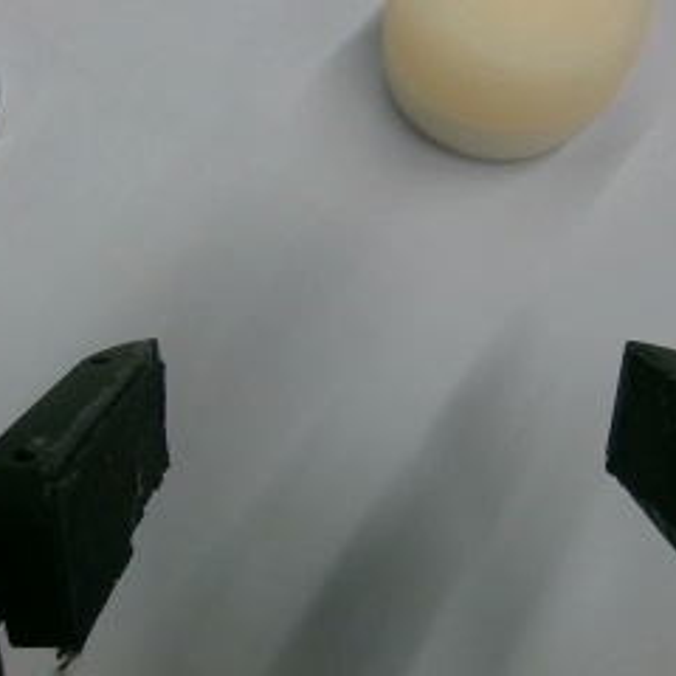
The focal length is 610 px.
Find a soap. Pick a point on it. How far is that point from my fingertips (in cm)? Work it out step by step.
Where the fingertips would meet: at (387, 379), depth ~ 11.4 cm
Soap: at (508, 69), depth ~ 14.5 cm
Forward = object depth - fingertip depth = 14.5 - 11.4 = 3.1 cm
Right of the fingertips ~ 3.2 cm
Down from the fingertips ~ -7.2 cm
Total distance = sqrt(forward**2 + right**2 + down**2) = sqrt(3.1**2 + 3.2**2 + (-7.2)**2) = 8.5 cm
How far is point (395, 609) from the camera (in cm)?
13.3
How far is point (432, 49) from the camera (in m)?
0.15
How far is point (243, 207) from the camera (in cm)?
16.7
